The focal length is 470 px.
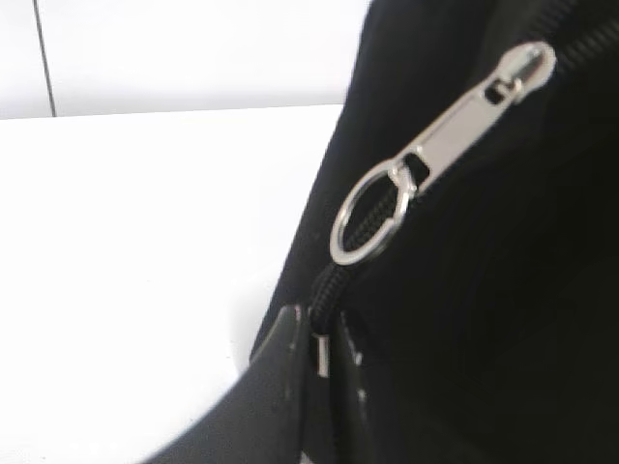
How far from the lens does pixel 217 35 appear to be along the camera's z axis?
39.3cm

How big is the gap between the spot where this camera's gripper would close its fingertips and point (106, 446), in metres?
0.102

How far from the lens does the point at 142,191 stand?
0.288 metres

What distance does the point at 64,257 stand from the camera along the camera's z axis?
0.775 ft

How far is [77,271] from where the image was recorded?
230mm

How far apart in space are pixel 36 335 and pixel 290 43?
322 mm

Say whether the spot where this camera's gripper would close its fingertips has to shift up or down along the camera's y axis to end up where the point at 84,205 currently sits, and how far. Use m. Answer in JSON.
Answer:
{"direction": "up", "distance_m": 0.038}

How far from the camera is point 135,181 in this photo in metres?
0.295

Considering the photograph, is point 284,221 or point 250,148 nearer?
point 284,221

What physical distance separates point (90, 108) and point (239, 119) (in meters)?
0.117

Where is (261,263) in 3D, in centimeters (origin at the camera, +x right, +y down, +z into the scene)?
(-2.6, 2.5, 25.5)

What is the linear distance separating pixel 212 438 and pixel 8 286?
0.194 m

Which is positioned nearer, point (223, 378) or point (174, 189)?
point (223, 378)

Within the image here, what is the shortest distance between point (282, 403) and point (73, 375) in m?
0.146

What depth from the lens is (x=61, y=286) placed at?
221 millimetres

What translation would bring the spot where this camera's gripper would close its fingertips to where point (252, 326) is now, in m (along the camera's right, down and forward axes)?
(-0.029, 0.020, 0.101)

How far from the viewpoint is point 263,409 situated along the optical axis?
7.5cm

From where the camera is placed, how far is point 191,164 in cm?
32.0

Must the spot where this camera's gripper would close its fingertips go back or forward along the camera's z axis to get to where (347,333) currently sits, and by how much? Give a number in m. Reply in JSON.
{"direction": "back", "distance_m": 0.020}

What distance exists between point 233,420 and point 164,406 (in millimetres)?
129

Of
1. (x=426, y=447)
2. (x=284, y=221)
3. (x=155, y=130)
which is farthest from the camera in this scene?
(x=155, y=130)

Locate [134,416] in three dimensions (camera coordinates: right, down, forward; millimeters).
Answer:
(-65, 75, 179)

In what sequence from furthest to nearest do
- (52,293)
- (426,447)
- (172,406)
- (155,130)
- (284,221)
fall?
(155,130), (284,221), (52,293), (172,406), (426,447)

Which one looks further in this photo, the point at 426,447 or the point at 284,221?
the point at 284,221

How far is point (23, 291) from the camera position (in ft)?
0.709

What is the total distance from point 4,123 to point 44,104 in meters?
0.043

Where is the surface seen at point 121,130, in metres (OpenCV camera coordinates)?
(-0.135, -0.062, 0.343)
